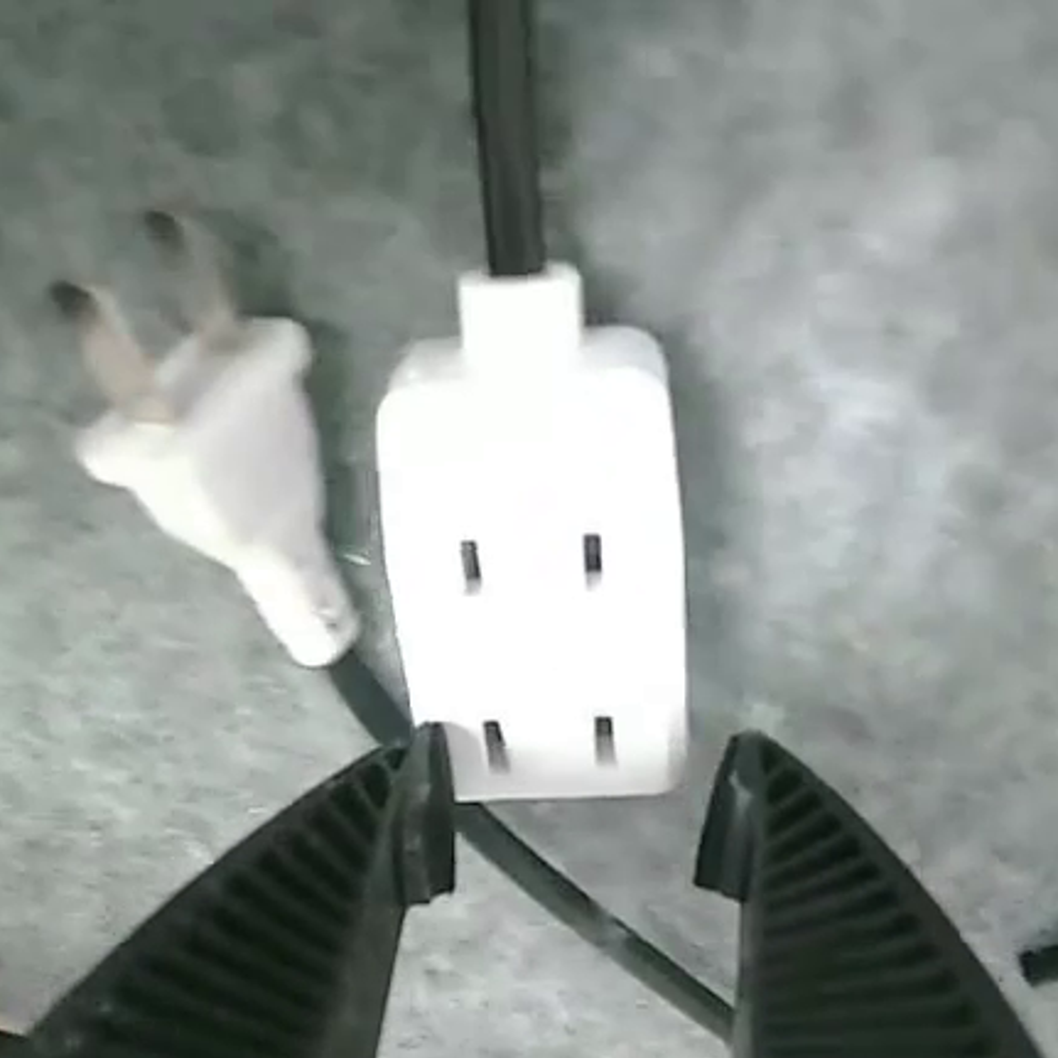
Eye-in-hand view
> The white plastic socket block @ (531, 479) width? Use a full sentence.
The true width of the white plastic socket block @ (531, 479) is 0.029 m.
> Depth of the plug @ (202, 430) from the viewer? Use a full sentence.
From the look of it, the plug @ (202, 430) is 0.108 m from the camera.
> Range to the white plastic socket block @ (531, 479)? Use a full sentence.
Along the camera's viewing axis, the white plastic socket block @ (531, 479) is 0.105 m out.
